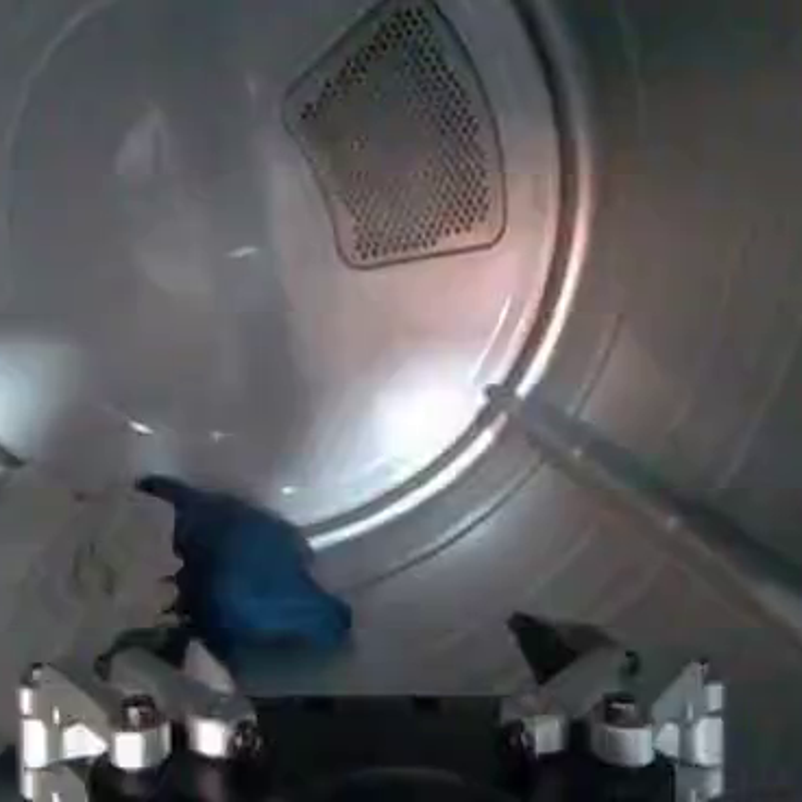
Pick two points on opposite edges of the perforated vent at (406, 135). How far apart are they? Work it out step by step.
Physical span ≈ 1.4 cm
Edge pixels: (315, 174), (488, 102)
Span in pixels = √((488 - 315)² + (174 - 102)²) = 187 px
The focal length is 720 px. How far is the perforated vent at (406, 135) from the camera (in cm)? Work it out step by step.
Depth = focal length · physical span / span in pixels = 720 · 1.4 / 187 = 5.4 cm
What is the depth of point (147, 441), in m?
0.060
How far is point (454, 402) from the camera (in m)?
0.061
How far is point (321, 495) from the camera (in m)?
0.062
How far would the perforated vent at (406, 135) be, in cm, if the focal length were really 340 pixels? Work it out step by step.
Depth = focal length · physical span / span in pixels = 340 · 1.4 / 187 = 2.5 cm
